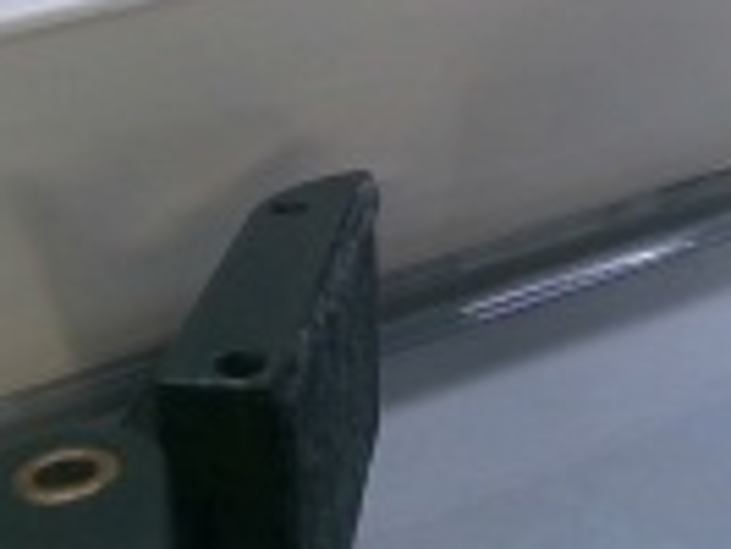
Let me know whether point x=706, y=507 is farther from the camera than 34 centimeters.
Answer:
Nope.
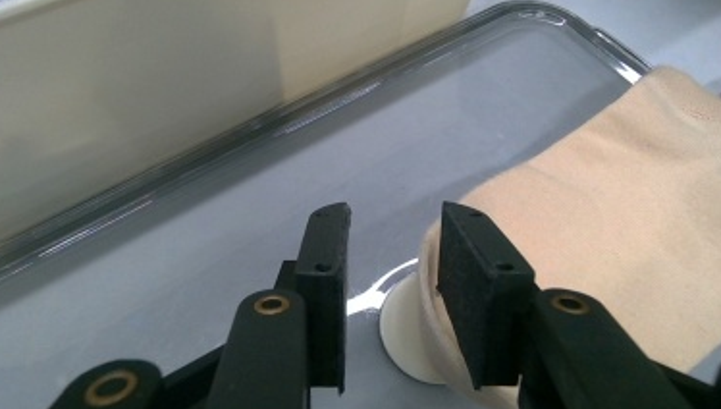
Let me know whether point x=357, y=230 is farther from the camera than 12 centimeters.
Answer:
Yep.
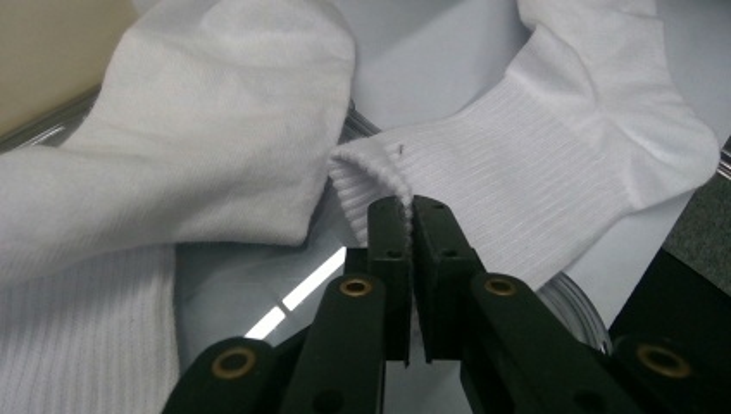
Let me know whether point x=306, y=283 is farther from the camera than 6 centimeters.
Answer:
Yep.
